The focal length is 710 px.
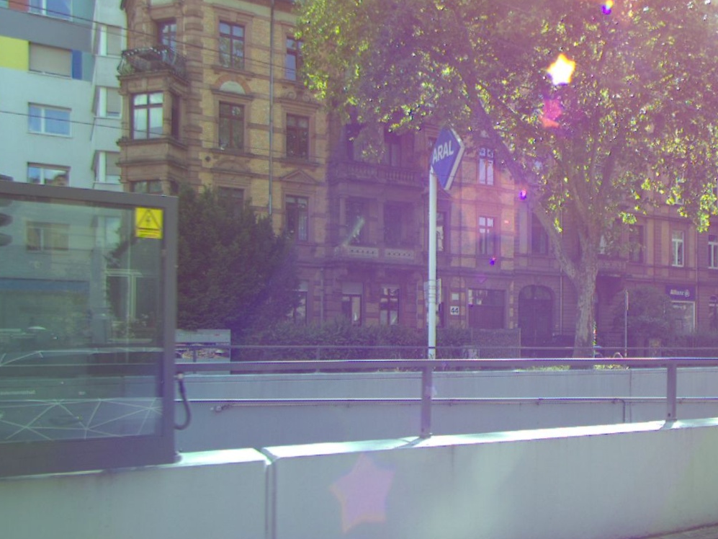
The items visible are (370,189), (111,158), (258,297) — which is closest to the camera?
(258,297)

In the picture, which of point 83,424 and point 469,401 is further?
point 469,401

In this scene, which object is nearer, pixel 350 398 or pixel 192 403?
pixel 192 403

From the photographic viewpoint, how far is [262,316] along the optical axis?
2610cm

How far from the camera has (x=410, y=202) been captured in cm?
3495

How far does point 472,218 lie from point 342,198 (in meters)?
7.58

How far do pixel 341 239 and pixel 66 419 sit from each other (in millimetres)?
22272

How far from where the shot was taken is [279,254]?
2673cm

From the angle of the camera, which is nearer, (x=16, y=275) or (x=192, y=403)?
(x=16, y=275)

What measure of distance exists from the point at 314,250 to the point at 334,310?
9.28 ft

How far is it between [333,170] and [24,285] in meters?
29.6

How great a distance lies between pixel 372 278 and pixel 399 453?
21.6 m

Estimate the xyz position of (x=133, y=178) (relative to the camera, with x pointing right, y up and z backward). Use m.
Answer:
(-9.02, 3.50, -30.88)

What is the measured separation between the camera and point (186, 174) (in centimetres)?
3122

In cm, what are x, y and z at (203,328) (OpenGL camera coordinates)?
(-515, -195, -2476)

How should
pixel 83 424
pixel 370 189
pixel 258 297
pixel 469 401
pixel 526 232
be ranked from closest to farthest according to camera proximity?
pixel 83 424 < pixel 469 401 < pixel 258 297 < pixel 370 189 < pixel 526 232

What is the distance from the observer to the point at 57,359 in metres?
3.25

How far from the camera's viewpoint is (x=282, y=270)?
87.1ft

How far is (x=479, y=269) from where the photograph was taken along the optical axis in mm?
36269

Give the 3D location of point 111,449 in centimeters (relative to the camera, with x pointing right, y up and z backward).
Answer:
(-356, -253, -1077)

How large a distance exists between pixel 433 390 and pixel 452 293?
23.4m

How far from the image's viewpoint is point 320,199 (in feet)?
110

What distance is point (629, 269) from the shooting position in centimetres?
4056
